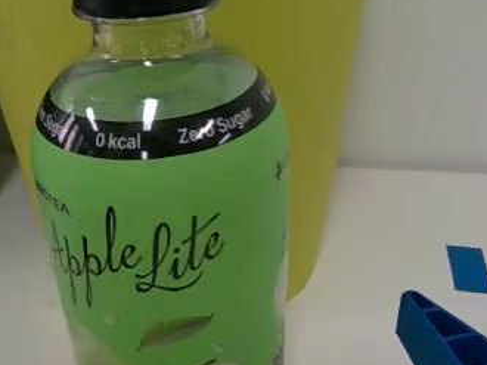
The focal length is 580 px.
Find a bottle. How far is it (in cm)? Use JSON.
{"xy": [161, 182], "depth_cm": 11.4}
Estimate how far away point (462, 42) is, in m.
0.361
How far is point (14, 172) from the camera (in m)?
0.434
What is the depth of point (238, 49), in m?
0.207
